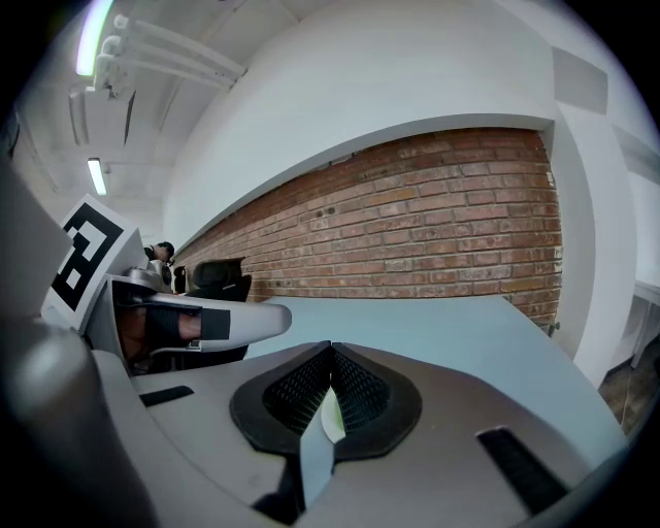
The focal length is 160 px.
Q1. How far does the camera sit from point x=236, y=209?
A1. 102.6 centimeters

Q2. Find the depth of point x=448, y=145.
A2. 43.7 centimeters

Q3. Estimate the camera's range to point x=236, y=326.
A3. 8.2 centimeters

